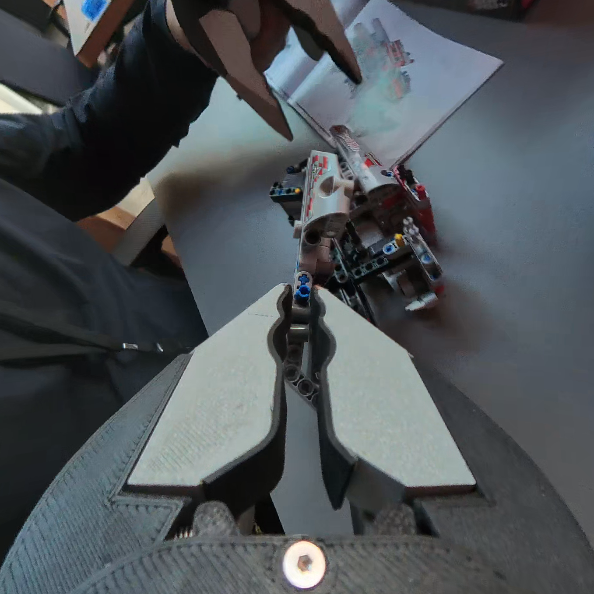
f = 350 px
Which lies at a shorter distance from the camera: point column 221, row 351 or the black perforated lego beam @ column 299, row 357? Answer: point column 221, row 351
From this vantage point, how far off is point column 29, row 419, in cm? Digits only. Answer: 29.9
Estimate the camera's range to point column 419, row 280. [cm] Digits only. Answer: 23.5
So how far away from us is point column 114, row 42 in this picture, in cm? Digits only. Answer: 89.9
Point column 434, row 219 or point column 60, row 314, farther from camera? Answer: point column 60, row 314
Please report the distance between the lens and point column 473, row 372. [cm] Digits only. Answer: 21.3
